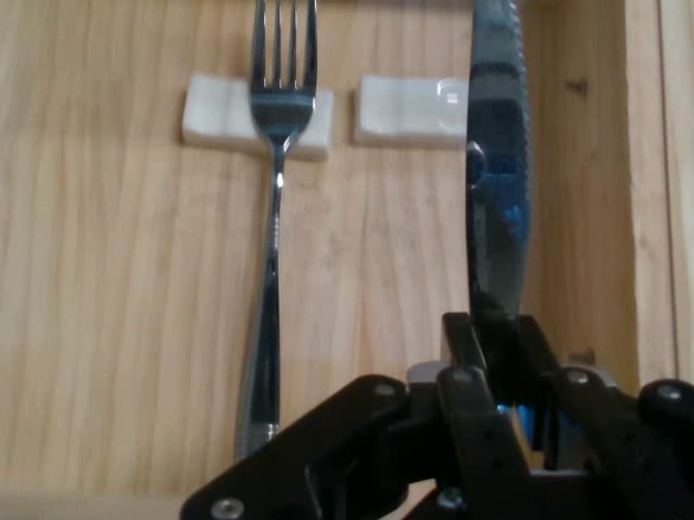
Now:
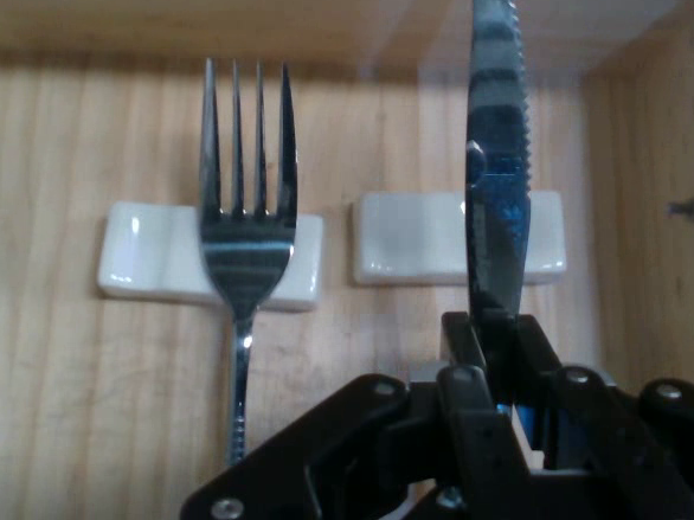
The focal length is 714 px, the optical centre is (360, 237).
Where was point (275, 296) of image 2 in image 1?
[300, 143]
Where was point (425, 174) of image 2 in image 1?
[407, 70]
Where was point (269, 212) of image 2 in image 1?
[297, 87]
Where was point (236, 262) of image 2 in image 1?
[274, 118]
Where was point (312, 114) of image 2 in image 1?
[328, 25]
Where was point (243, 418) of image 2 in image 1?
[276, 224]
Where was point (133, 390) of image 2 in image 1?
[202, 205]
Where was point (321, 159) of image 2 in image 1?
[334, 57]
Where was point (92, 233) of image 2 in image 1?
[174, 101]
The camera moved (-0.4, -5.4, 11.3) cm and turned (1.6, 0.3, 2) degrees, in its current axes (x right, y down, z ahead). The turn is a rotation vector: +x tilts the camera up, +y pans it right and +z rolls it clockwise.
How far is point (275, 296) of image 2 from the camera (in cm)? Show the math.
Same point in image 1: (300, 143)
Lens distortion: small
With the camera's turn undone = (300, 143) rotated by (-1.6, -0.3, -2) degrees = (294, 165)
Shift in y = 165 - 296 = -131 px
Pixels from centre = 165 - 237 = -72 px
Depth = (focal length * move down - pixels from centre * move ahead) / shift = (714 * (-5.4) - (-72) * 11.3) / (-131) = (-3855.6 - (-813.6)) / (-131) = -3042 / (-131) = 23.2 cm
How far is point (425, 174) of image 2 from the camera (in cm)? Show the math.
Same point in image 1: (407, 70)
Lens distortion: small
With the camera's turn undone = (407, 70) rotated by (-1.6, -0.3, -2) degrees = (397, 89)
Shift in y = 89 - 174 = -85 px
Pixels from centre = 89 - 237 = -148 px
Depth = (focal length * move down - pixels from centre * move ahead) / shift = (714 * (-5.4) - (-148) * 11.3) / (-85) = (-3855.6 - (-1672.4)) / (-85) = -2183.2 / (-85) = 25.7 cm
